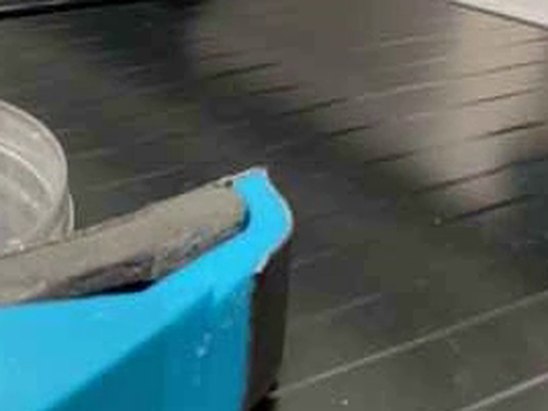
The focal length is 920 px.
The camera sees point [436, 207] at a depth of 24.1 cm.
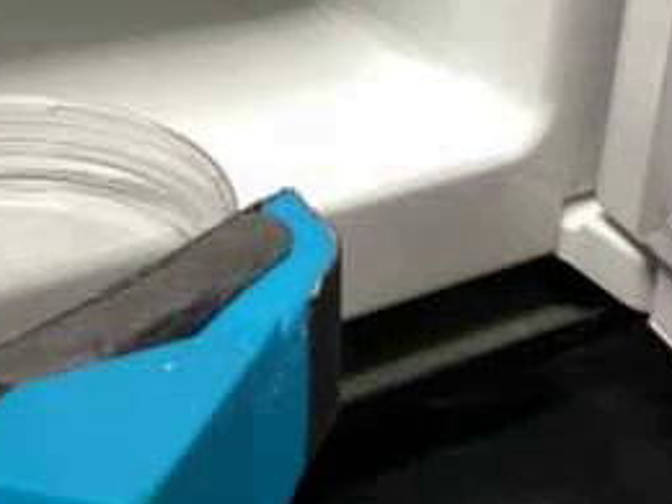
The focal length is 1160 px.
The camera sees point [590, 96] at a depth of 27.2 cm.
